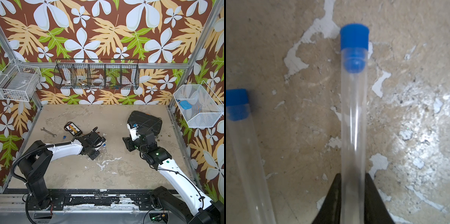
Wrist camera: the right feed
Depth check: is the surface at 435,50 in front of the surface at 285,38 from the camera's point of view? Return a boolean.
True
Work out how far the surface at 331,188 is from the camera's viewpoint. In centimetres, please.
About 8.0 cm.
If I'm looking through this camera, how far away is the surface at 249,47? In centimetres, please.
About 10.0 cm.
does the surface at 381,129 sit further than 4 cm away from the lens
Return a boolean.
True
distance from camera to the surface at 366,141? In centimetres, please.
About 9.0 cm.
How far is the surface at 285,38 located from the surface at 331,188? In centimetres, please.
About 9.8 cm.
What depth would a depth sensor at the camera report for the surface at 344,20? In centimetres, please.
About 8.1 cm.
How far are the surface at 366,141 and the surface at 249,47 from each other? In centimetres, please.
About 10.7 cm.
